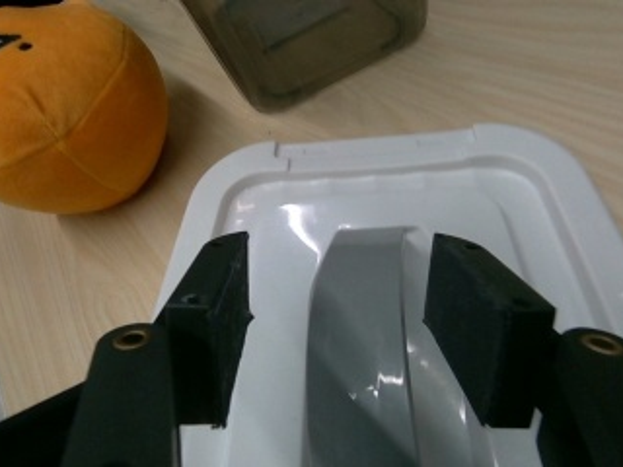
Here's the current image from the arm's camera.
> Looking at this photo, what's the depth of point <509, 84> (inches)?
8.8
> How far back from the lens is point <322, 397> (inches)?
5.0
> Is point <538, 55> farther from the camera than point <546, 240>, or is it the other way around?
point <538, 55>
> Tell me the distance from the viewpoint to point <561, 141>. (in inches)
7.7
> Depth to point <316, 172>, please. (in inches)
7.8
> what depth is point <409, 156> at
(in inches)
8.3
